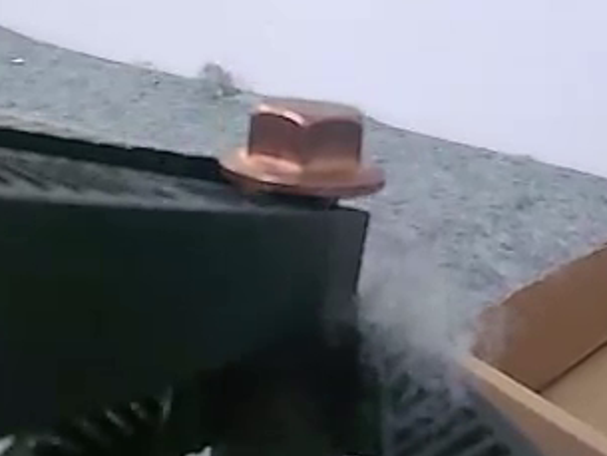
- Depth-wise, the surface at 271,228 or the surface at 512,110: which comes first?
- the surface at 271,228
- Tell me how far it is between the surface at 578,96 and the surface at 124,453. I need it in cm. Round it.
- 40 cm
- For my depth test, please say which of the surface at 598,361 and the surface at 283,339 is the farther object.
- the surface at 598,361
- Would you say the surface at 124,453 is behind the surface at 542,339, depth-wise, from the camera's view?
- nope
